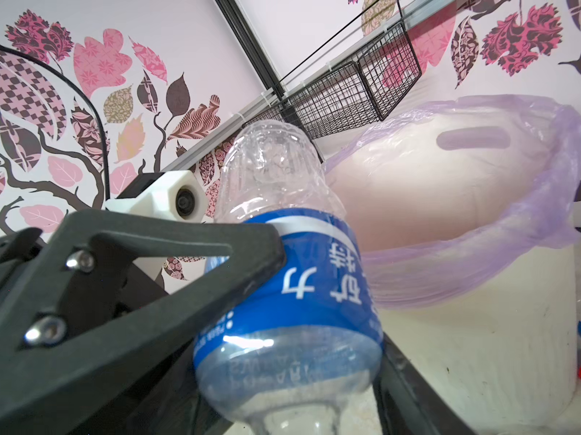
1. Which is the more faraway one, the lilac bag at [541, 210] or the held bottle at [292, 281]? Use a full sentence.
Of the pair the lilac bag at [541, 210] and the held bottle at [292, 281], the one farther out is the lilac bag.
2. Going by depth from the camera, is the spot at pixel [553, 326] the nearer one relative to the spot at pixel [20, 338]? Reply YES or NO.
NO
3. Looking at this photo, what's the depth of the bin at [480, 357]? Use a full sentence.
The distance from the camera to the bin at [480, 357] is 22.0cm.
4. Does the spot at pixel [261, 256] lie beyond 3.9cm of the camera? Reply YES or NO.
YES
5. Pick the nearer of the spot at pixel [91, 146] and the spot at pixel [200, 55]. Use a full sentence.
In the comparison between the spot at pixel [91, 146] and the spot at pixel [200, 55], the closer to the camera is the spot at pixel [91, 146].
